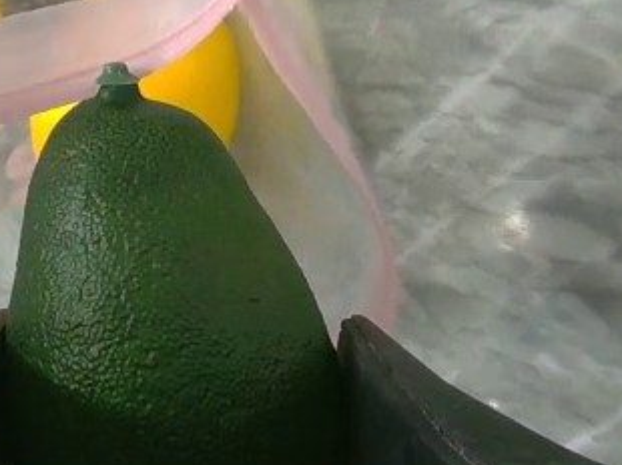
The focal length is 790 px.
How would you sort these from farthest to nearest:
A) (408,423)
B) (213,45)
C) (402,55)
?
(402,55), (213,45), (408,423)

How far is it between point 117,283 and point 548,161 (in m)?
0.168

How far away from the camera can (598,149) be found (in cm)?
23.8

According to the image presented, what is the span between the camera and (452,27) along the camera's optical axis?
25.3cm

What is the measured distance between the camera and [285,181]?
283mm

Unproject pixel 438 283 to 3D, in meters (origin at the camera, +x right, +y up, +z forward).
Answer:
(0.042, -0.017, 0.271)

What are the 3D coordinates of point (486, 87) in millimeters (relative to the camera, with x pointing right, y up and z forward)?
(53, 45, 251)

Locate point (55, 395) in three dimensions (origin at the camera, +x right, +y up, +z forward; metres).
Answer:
(-0.038, -0.024, 0.112)

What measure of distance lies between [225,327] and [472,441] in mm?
41

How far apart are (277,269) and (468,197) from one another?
0.147m

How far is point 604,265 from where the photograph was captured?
0.242 m

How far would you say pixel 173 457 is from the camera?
111 mm

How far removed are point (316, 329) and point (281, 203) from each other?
0.160 metres

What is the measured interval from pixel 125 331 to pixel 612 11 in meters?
0.178

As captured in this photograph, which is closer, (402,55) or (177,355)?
(177,355)

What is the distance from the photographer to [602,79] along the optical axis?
23.4 centimetres

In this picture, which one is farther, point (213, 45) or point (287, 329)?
point (213, 45)

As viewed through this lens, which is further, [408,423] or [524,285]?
[524,285]

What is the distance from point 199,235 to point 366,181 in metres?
0.165

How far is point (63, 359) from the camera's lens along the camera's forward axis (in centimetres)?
11.2

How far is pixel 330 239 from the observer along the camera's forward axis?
286 millimetres

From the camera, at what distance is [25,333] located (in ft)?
0.382

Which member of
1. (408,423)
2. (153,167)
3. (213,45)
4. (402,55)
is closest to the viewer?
(408,423)
